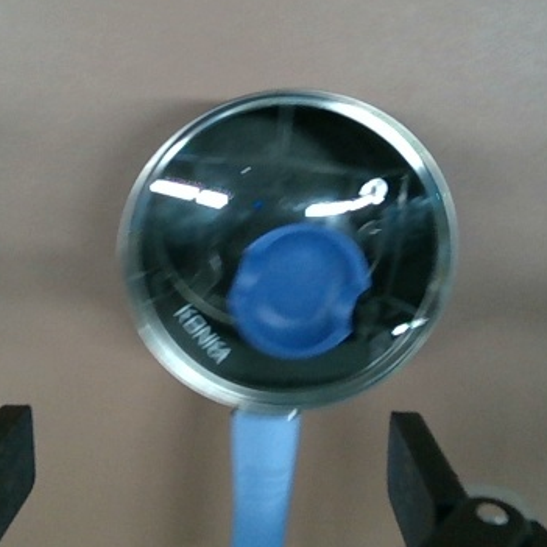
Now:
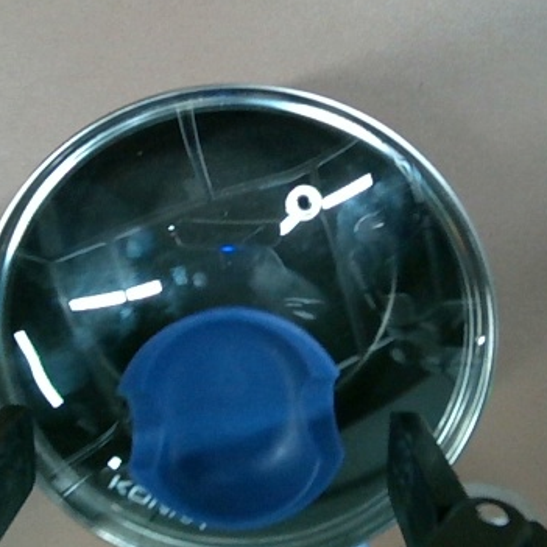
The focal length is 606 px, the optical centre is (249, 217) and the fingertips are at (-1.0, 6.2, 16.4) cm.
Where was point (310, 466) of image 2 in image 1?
[328, 333]
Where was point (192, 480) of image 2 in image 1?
[259, 314]
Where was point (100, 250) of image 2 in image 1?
[224, 165]
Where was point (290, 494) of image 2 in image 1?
[310, 344]
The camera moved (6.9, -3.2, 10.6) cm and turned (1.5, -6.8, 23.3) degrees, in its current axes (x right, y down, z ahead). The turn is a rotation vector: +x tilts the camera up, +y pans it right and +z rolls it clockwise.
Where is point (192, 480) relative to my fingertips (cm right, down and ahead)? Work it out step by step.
Same point in image 1: (259, 314)
Lens distortion: small
With the camera's turn undone = (259, 314) rotated by (-1.5, 6.8, -23.3) degrees = (371, 305)
Parallax in x = 371 - 192 = 179 px
Pixels from centre = 371 - 249 = 122 px
Depth = (focal length × move right - pixels from centre × move ahead) / parallax = (606 × 6.9 - 122 × 10.6) / 179 = (4181.4 - 1293.2) / 179 = 2888.2 / 179 = 16.1 cm
Right of the camera = (x - centre x) × depth / focal length = (192 - 249) × 16.1 / 606 = -1.5 cm
Down from the camera = (y - centre y) × depth / focal length = (480 - 217) × 16.1 / 606 = 7.0 cm
From the fingertips = (right, down, depth) - fingertips = (-1.5, 7.0, 16.1) - (-1.0, 6.2, 16.4) = (-0.5, 0.8, -0.3) cm
Between the fingers? yes
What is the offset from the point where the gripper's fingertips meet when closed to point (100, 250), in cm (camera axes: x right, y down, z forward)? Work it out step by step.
Same point in image 1: (224, 165)
Lens distortion: small
With the camera's turn undone = (224, 165) rotated by (-1.5, 6.8, -23.3) degrees = (279, 180)
Parallax in x = 279 - 100 = 179 px
Pixels from centre = 279 - 249 = 30 px
Depth = (focal length × move right - pixels from centre × move ahead) / parallax = (606 × 6.9 - 30 × 10.6) / 179 = (4181.4 - 318) / 179 = 3863.4 / 179 = 21.6 cm
Right of the camera = (x - centre x) × depth / focal length = (100 - 249) × 21.6 / 606 = -5.3 cm
Down from the camera = (y - centre y) × depth / focal length = (250 - 217) × 21.6 / 606 = 1.2 cm
From the fingertips = (right, down, depth) - fingertips = (-5.3, 1.2, 21.6) - (-1.0, 6.2, 16.4) = (-4.3, -5.0, 5.2) cm
Between the fingers? no
